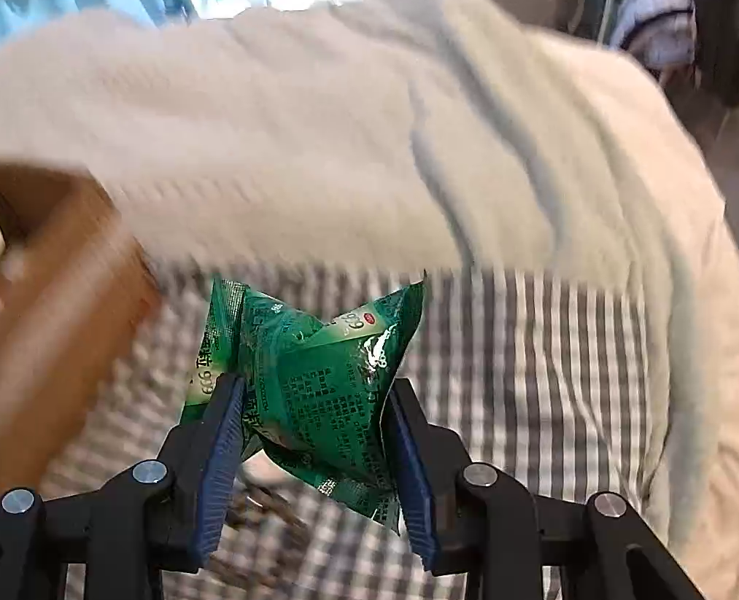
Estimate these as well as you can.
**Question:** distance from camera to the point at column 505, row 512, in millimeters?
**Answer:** Around 69 millimeters.

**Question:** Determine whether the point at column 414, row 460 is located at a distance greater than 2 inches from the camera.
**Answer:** Yes.

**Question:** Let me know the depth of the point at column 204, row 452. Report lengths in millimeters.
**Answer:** Around 80 millimeters.

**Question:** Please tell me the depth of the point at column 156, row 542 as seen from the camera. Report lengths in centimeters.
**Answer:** Around 6.0 centimeters.

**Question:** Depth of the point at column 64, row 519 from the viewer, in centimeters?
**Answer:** Around 5.9 centimeters.

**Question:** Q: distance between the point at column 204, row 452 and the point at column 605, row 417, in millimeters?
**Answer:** Around 360 millimeters.

